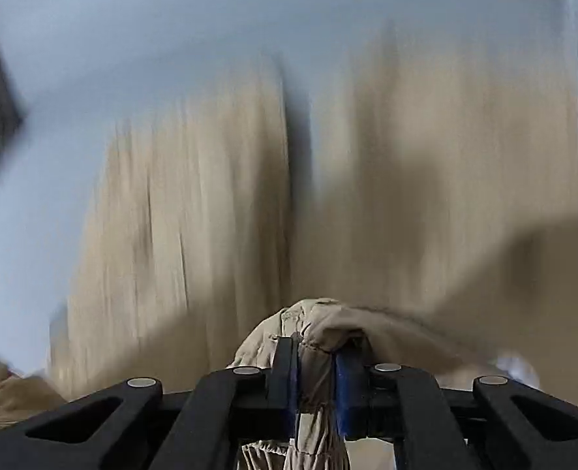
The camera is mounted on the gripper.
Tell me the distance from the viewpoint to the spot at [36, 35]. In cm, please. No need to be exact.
62 centimetres
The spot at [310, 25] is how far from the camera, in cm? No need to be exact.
52 centimetres
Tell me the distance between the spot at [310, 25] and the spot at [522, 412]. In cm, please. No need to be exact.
52 centimetres
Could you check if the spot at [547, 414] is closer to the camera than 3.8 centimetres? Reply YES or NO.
NO
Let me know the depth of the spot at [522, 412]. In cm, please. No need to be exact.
7 centimetres
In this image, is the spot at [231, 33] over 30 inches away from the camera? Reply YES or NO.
NO
